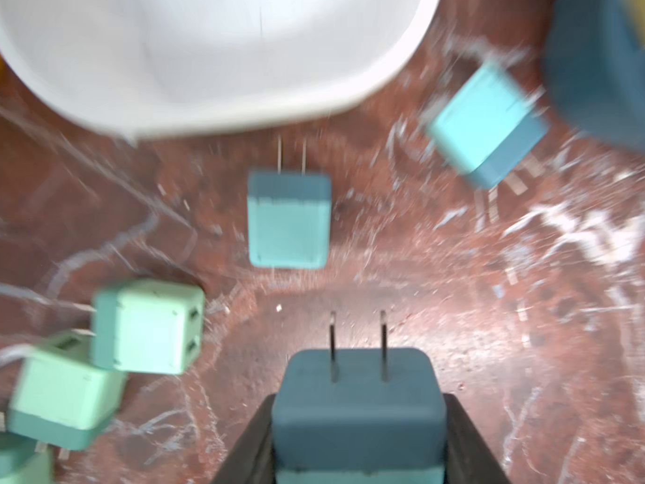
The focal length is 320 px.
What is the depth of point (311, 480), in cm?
7.3
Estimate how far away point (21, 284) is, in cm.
18.3
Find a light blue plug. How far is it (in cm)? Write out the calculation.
Position in the image: (358, 420)
Edges: (271, 422), (446, 422)
Size in the image = 446 - 271 = 175 px
Actual size: about 4.0 cm
Distance = focal length * actual size / size in the image = 320 * 4.0 / 175 = 7.3 cm
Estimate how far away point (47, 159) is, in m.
0.176
